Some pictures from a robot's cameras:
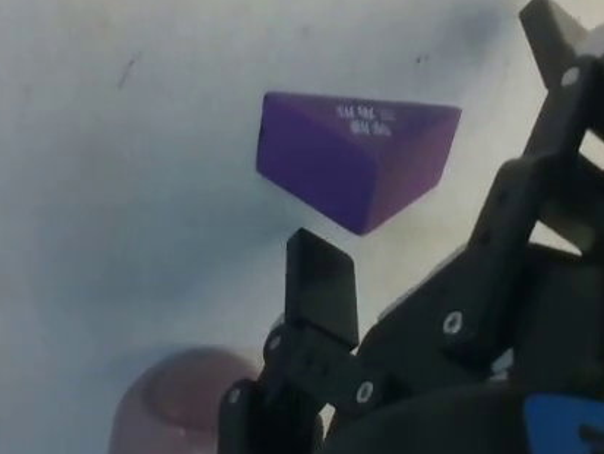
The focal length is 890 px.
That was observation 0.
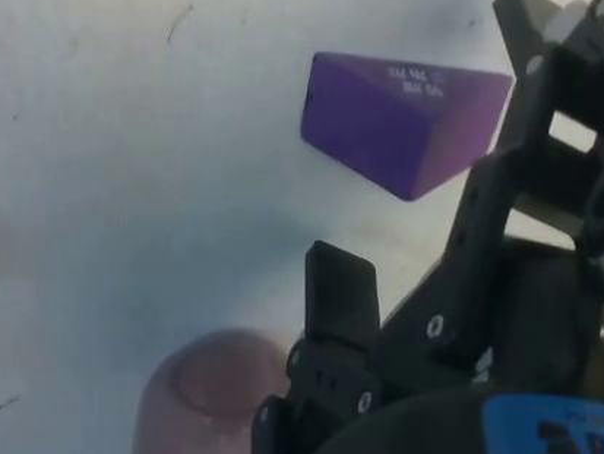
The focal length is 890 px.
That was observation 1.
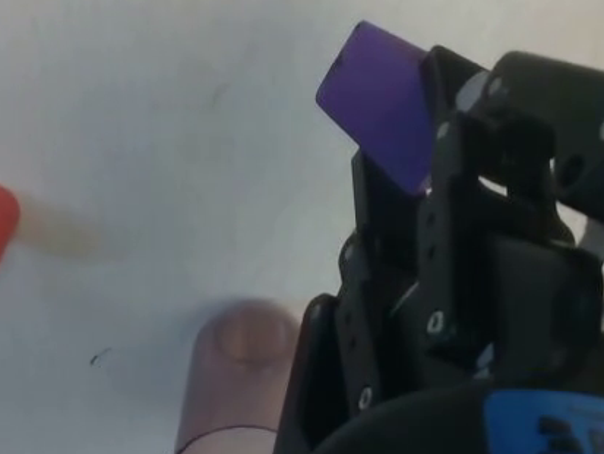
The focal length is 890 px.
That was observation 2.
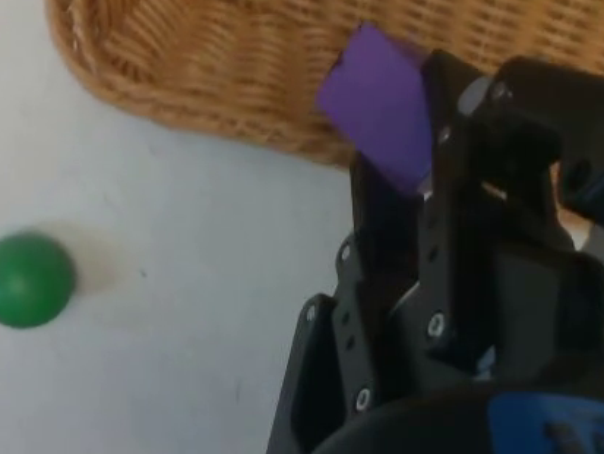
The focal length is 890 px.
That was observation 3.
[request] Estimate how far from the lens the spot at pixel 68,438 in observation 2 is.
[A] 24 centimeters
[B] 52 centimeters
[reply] B
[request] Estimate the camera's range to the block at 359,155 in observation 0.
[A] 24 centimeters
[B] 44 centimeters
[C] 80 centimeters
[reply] A
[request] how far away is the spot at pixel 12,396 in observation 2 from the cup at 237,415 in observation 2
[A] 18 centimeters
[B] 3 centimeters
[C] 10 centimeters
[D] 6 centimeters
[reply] A
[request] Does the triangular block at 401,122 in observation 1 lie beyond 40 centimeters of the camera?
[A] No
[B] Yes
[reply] A
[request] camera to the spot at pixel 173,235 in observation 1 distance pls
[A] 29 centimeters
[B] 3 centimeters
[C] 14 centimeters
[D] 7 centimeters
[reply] A
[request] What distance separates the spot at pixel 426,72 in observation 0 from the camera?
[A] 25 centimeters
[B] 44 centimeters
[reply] A
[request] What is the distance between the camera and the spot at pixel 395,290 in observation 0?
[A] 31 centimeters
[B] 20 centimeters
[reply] A
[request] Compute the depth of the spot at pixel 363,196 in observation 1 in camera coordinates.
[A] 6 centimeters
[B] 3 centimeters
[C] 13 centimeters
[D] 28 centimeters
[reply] D
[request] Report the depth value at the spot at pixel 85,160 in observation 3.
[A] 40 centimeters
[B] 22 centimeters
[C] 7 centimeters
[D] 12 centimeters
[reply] A
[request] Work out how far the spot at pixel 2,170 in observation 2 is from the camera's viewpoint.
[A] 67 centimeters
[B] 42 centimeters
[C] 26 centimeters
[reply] B
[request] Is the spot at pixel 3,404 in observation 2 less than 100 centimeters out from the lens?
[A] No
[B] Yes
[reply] B
